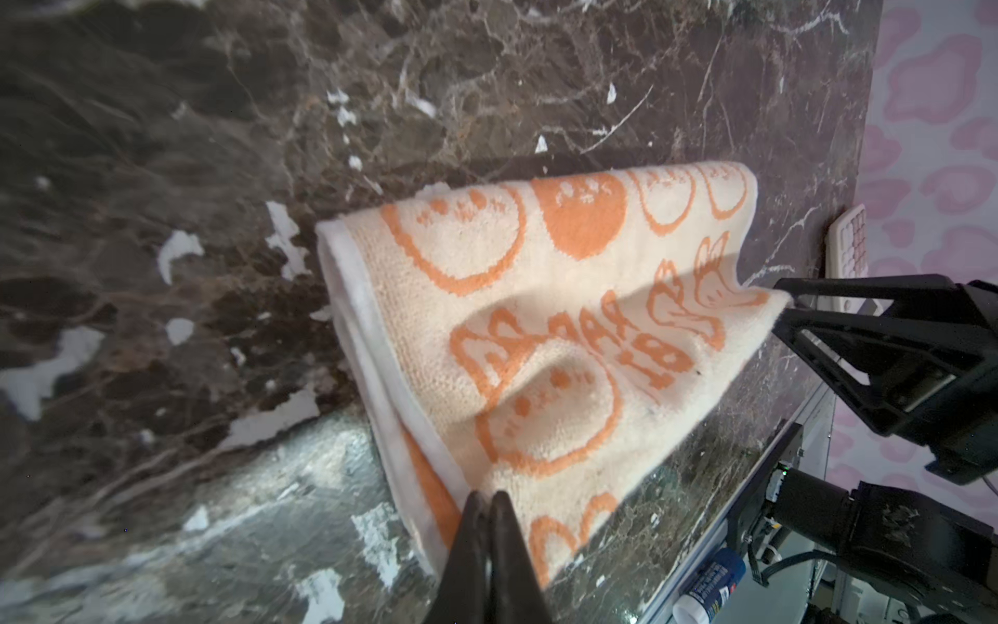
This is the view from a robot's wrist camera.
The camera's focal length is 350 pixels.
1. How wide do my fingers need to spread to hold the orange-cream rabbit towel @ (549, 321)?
Around 11.8 centimeters, I'd say.
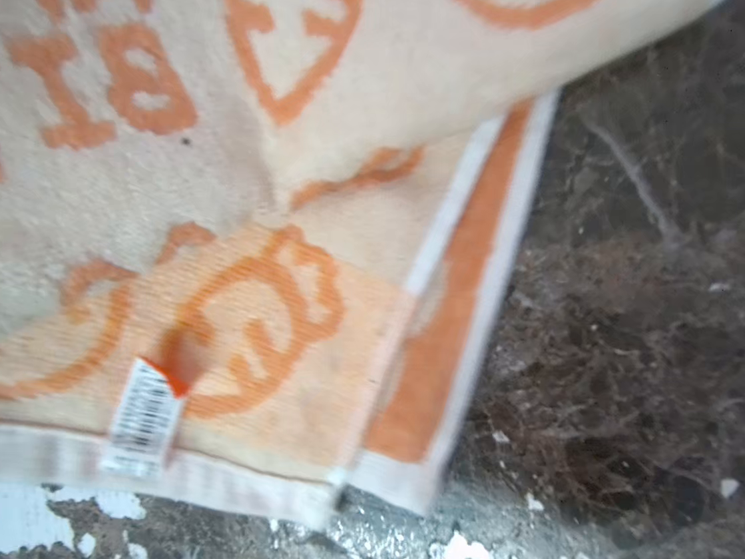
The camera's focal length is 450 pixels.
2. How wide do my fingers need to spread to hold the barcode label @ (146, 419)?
Around 2.1 centimeters, I'd say.
